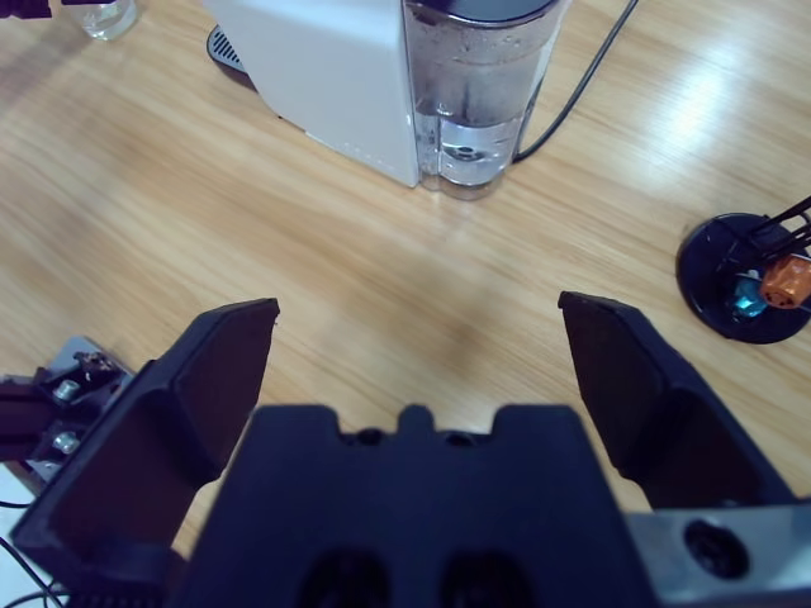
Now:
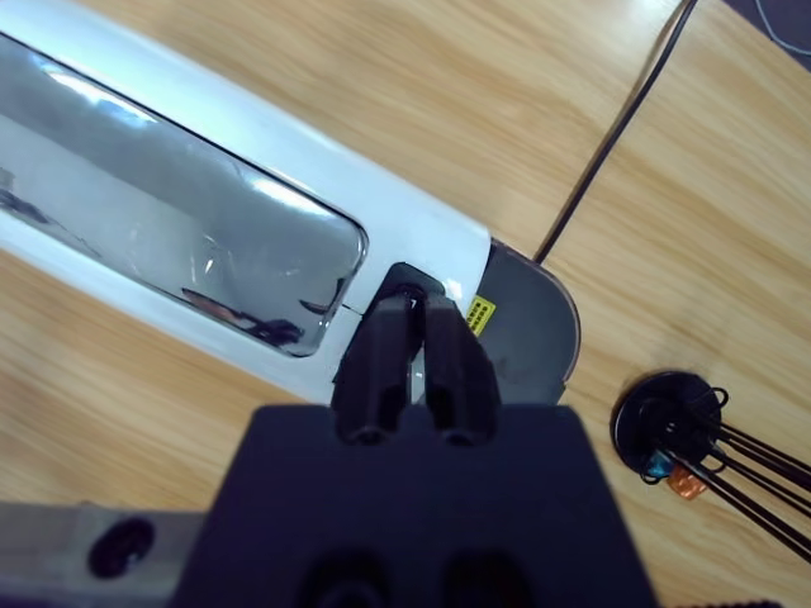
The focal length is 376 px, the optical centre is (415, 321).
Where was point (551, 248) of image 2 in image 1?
[581, 102]
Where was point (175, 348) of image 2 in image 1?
[218, 185]
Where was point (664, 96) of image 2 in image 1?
out of view
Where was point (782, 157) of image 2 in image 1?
[788, 41]
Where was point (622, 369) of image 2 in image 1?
[679, 215]
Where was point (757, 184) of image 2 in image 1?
[772, 58]
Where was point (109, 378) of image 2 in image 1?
[152, 210]
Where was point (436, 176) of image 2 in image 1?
hidden
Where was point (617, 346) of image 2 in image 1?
[667, 190]
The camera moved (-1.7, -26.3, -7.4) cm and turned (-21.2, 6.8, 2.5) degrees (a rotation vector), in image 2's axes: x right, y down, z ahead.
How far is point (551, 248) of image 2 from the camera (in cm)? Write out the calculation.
Same point in image 1: (581, 102)
Lens distortion: small
Corrected for the turn = (581, 102) rotated by (21.2, -6.8, -2.5) degrees = (564, -138)
Shift in y = -138 − 248 = -386 px
Pixels from centre = -138 − 321 = -459 px
Depth = (focal length × move down − pixels from centre × move ahead) ÷ shift = (376 × (-26.3) − (-459) × (-7.4)) ÷ (-386) = (-9888.8 − 3396.6) ÷ (-386) = -13285.4 ÷ (-386) = 34.4 cm
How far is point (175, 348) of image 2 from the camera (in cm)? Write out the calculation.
Same point in image 1: (218, 185)
Lens distortion: small
Corrected for the turn = (218, 185) rotated by (21.2, -6.8, -2.5) degrees = (83, -16)
Shift in y = -16 − 348 = -364 px
Pixels from centre = -16 − 321 = -337 px
Depth = (focal length × move down − pixels from centre × move ahead) ÷ shift = (376 × (-26.3) − (-337) × (-7.4)) ÷ (-364) = (-9888.8 − 2493.8) ÷ (-364) = -12382.6 ÷ (-364) = 34.0 cm
